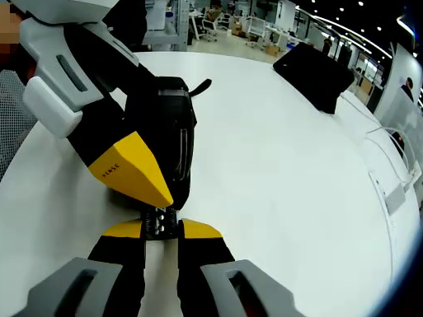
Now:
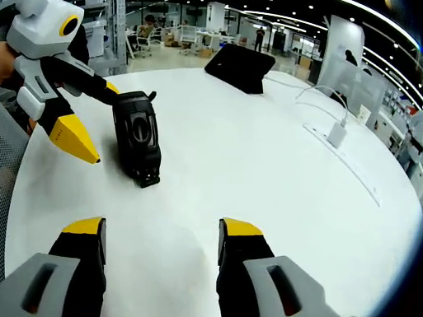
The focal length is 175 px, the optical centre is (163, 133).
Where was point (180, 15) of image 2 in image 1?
[250, 6]
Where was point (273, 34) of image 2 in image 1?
[340, 47]
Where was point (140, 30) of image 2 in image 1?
[207, 12]
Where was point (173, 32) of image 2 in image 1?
[241, 22]
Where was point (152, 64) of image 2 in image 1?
[217, 49]
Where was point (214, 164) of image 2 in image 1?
[262, 213]
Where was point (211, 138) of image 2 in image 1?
[269, 168]
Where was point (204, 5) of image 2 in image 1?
[274, 1]
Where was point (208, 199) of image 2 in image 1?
hidden
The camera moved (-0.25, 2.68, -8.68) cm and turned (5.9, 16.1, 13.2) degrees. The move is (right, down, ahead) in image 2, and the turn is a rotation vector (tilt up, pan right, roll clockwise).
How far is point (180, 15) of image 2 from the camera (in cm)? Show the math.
Match in image 1: (250, 6)
Lens distortion: too large to triangulate
Depth ~ 496.6 cm
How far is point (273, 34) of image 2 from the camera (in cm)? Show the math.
Match in image 1: (340, 47)
Lens distortion: too large to triangulate
Depth ~ 440.1 cm
